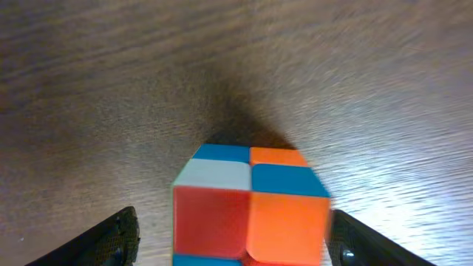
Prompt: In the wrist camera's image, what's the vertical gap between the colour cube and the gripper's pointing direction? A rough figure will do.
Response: Up 1 in.

